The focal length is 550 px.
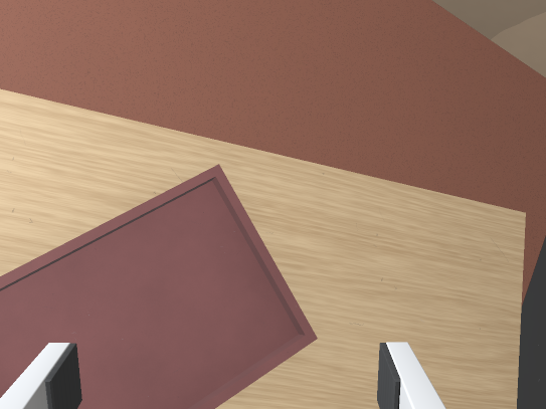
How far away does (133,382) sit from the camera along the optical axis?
1.369 feet

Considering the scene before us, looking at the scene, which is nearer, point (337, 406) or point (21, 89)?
point (21, 89)

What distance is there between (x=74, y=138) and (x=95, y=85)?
0.047 m

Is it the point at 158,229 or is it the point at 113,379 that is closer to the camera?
the point at 113,379

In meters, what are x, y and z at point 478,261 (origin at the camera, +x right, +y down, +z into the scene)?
(0.194, 0.054, 0.524)

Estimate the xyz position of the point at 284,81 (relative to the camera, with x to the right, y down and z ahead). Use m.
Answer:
(0.010, -0.111, 0.498)

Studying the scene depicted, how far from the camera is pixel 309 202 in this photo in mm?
485

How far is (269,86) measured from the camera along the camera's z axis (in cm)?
49.3

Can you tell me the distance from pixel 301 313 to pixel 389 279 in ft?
0.317

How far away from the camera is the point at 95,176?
43.7 centimetres

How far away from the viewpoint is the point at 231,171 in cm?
46.9

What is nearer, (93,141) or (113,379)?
(113,379)

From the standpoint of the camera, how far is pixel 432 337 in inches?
19.58

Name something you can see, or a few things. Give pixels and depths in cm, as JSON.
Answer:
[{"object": "tray", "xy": [140, 315], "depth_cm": 42.6}]

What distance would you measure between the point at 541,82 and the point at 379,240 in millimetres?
261

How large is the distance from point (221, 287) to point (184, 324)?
0.133 feet

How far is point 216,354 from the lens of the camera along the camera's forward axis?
438 millimetres

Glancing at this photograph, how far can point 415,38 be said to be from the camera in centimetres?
54.6
